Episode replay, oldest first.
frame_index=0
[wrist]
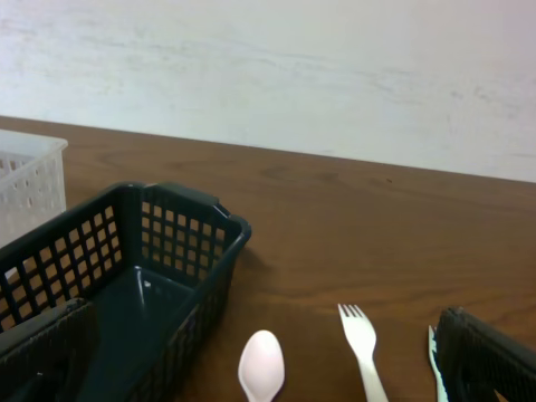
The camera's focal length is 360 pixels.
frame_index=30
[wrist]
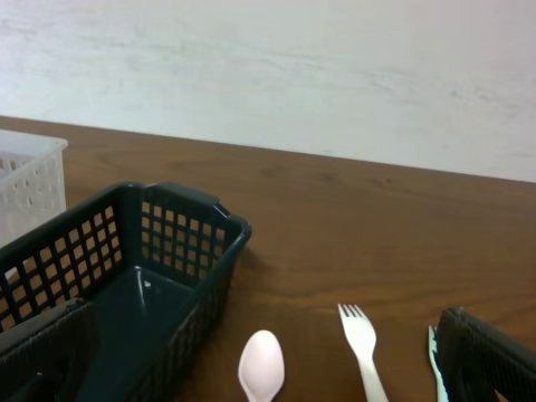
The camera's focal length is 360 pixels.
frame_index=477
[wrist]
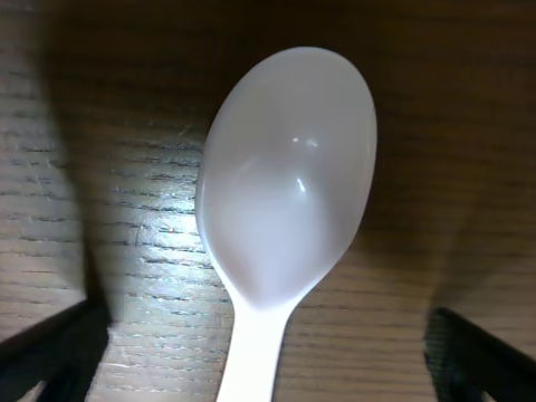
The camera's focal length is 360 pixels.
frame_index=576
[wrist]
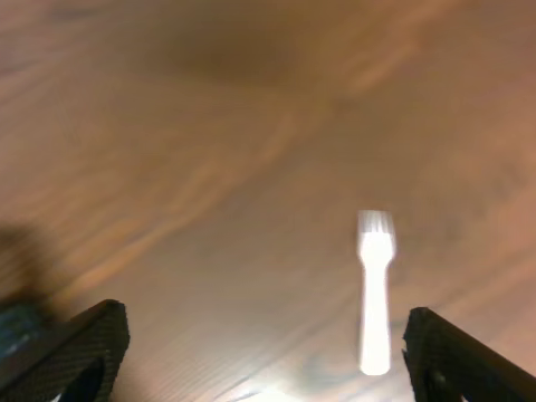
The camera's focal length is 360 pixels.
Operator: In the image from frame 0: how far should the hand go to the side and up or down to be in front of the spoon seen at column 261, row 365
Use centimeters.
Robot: Left 0.2 cm; down 14.8 cm.
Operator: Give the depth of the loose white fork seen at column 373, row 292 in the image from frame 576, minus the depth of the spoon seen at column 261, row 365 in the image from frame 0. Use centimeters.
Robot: 9.4 cm.
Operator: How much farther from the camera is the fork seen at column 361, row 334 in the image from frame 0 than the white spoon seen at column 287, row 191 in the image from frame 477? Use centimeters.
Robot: 23.1 cm.
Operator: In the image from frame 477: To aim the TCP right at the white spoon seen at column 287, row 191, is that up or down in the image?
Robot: Up.
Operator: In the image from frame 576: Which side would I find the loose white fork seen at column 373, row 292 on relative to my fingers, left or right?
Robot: Right.
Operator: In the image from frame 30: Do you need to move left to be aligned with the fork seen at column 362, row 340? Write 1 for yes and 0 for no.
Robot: 0
